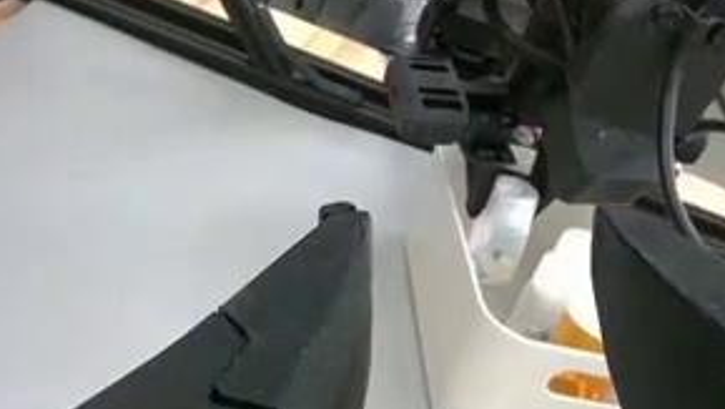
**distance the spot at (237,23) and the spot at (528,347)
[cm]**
37.3 centimetres

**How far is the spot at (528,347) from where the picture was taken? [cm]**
37.2 centimetres

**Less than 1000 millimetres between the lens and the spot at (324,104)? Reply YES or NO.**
YES

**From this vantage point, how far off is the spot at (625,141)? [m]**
0.344 metres

